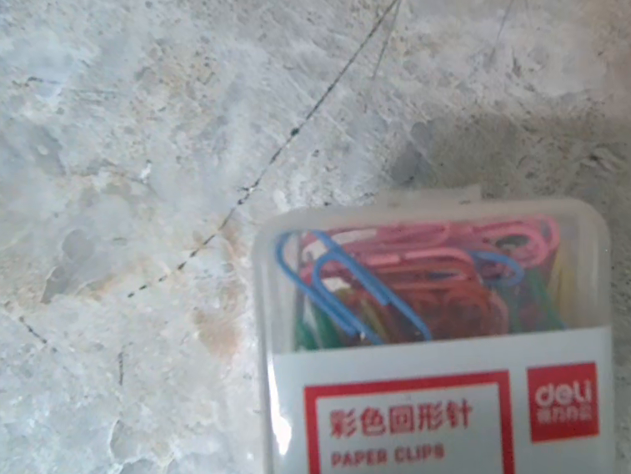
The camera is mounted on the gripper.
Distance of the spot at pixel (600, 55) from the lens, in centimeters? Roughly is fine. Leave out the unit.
11
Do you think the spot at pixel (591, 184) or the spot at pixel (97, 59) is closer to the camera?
spot at pixel (591, 184)
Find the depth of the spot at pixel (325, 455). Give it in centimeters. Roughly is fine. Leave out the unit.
8
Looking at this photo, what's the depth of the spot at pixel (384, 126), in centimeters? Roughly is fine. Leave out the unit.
12
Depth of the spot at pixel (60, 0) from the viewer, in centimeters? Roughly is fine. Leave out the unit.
14
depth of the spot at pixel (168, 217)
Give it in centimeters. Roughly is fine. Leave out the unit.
14
